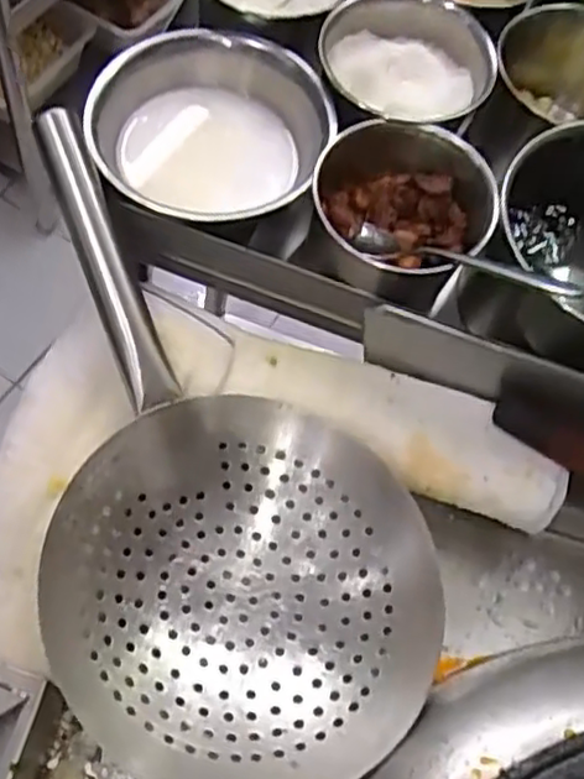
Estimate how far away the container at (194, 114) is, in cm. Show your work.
Edges: (81, 124), (337, 124)
True span ≈ 19.4 cm
Span in the image = 337 − 81 = 256 px
Focal length ≈ 780 px
Distance = focal length × true span / span in the image = 780 × 19.4 / 256 = 59.1 cm
